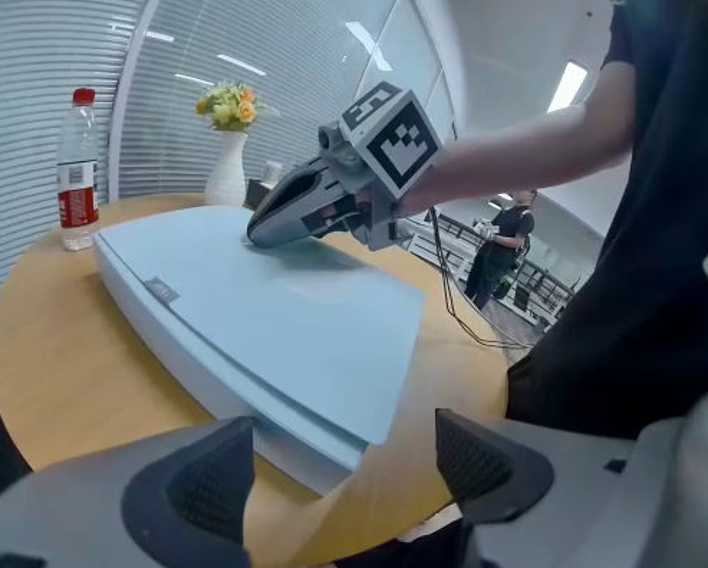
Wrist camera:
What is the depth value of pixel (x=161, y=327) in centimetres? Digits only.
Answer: 10.1
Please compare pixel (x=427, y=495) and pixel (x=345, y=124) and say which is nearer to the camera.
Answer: pixel (x=427, y=495)
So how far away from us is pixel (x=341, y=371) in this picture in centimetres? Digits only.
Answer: 10.0
